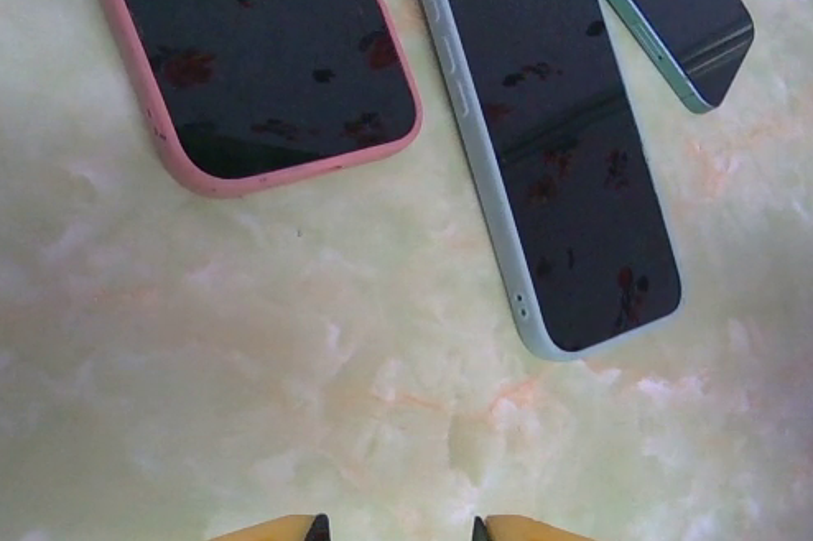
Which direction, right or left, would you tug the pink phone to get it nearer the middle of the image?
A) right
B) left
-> A)
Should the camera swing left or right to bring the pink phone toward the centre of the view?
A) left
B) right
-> A)
